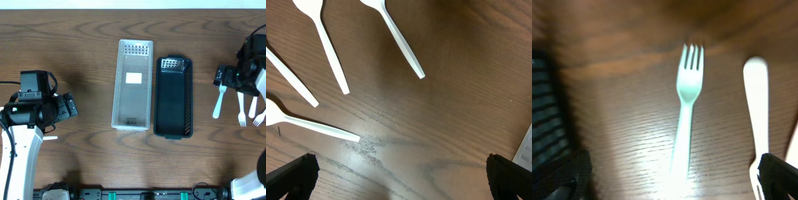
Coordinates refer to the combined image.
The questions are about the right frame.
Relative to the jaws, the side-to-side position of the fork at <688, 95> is 16 mm right.
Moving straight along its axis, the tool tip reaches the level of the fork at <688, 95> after 105 mm.
